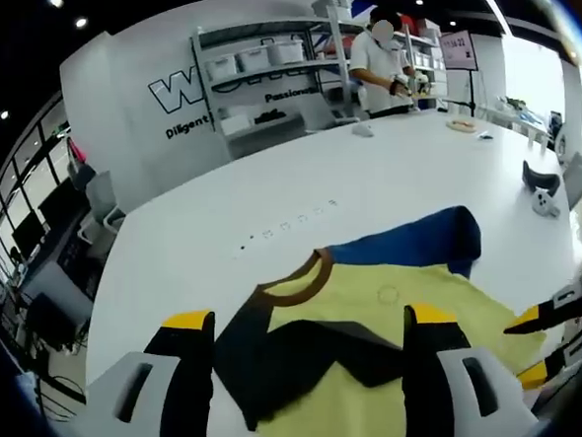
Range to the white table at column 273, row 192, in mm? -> Around 583mm.
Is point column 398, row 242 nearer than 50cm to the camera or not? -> Yes.
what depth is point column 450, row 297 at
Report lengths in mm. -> Around 222mm.
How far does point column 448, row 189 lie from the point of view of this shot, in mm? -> Around 425mm.
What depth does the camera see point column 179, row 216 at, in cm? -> Around 60.7cm.
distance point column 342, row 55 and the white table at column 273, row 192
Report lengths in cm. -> Around 222.2cm.
